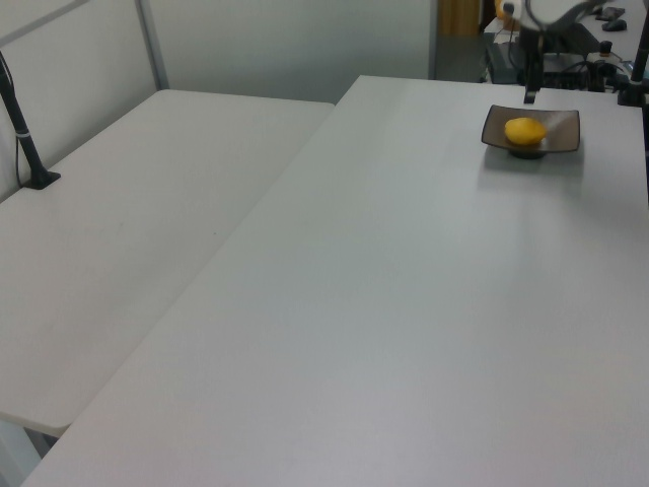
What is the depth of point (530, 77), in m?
1.278
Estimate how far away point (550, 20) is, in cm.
108.9
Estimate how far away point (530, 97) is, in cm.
132.8
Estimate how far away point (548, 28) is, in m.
1.114
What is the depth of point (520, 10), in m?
1.242
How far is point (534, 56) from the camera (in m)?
1.278
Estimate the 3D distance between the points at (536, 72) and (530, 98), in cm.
7.3
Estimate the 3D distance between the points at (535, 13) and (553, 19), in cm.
3.4
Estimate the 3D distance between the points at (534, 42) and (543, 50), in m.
0.026
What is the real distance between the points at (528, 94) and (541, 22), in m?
0.236
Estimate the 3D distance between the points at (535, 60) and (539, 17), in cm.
19.5
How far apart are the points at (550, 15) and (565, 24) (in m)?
0.032
